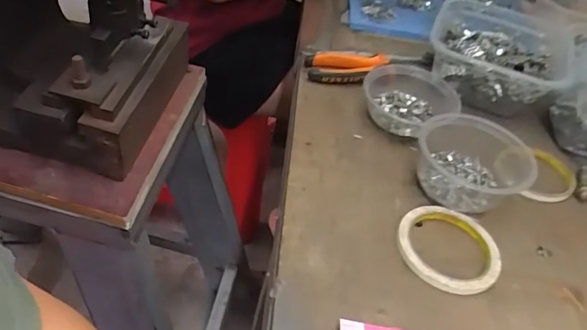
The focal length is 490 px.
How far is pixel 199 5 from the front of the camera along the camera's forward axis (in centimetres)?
85.0

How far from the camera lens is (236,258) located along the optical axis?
103.7 cm

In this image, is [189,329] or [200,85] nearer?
[200,85]

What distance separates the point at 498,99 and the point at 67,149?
53.8 centimetres

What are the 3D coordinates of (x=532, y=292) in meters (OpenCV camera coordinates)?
(0.224, 0.122, 0.501)

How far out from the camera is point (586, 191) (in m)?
0.604

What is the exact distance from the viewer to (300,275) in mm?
462

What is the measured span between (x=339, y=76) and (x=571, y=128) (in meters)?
0.285

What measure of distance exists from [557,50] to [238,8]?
506 mm

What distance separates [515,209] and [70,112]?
49.2 cm

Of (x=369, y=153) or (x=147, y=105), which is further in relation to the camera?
(x=147, y=105)

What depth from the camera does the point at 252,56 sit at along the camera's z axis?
891mm

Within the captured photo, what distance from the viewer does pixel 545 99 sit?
0.656 m

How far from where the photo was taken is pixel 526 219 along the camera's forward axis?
0.559 metres

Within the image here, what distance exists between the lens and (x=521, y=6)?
89.2 centimetres

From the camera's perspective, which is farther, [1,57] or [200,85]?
[200,85]

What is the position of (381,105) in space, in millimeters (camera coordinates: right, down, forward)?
(109, -76, 642)

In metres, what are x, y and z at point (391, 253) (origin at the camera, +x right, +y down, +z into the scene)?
(0.095, 0.088, 0.503)

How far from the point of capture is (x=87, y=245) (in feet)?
1.852

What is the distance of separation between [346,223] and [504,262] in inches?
6.16

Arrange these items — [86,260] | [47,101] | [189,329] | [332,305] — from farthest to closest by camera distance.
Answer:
1. [189,329]
2. [86,260]
3. [47,101]
4. [332,305]

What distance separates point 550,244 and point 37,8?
58.2 cm

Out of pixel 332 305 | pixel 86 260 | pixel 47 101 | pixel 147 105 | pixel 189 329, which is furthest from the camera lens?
pixel 189 329
